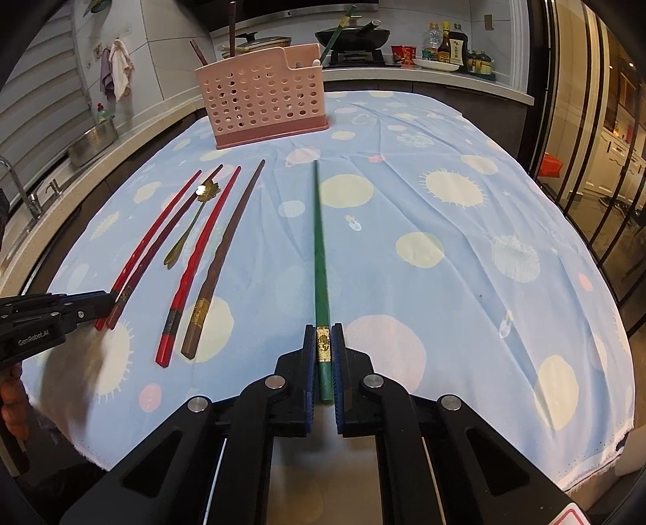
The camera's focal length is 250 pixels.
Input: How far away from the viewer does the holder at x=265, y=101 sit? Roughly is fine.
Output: I'd estimate 30 cm.
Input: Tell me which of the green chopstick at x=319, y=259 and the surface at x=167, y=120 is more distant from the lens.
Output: The farther one is the surface at x=167, y=120.
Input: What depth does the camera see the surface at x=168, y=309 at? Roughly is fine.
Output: 15 cm.
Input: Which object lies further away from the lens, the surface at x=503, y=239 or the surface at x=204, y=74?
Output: It would be the surface at x=204, y=74.
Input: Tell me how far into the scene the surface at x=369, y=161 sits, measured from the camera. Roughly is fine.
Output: Roughly 25 cm from the viewpoint.
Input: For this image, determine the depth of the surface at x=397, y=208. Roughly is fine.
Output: Roughly 19 cm from the viewpoint.
